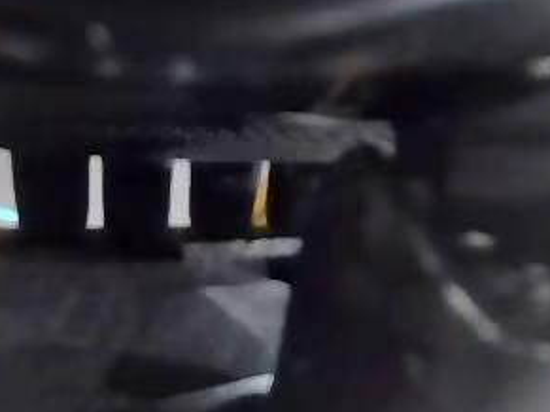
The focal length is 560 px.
Relative to the camera, the spot at pixel [220, 310] sits at a depth of 3 in.
The spot at pixel [535, 380] lies at roughly 2 in from the camera.
Relative to the camera, the spot at pixel [68, 53] sits at a depth of 2 in.
From the lens, the spot at pixel [152, 254] is about 3 in away.
The distance between the lens and the spot at pixel [494, 218] is 2 in.
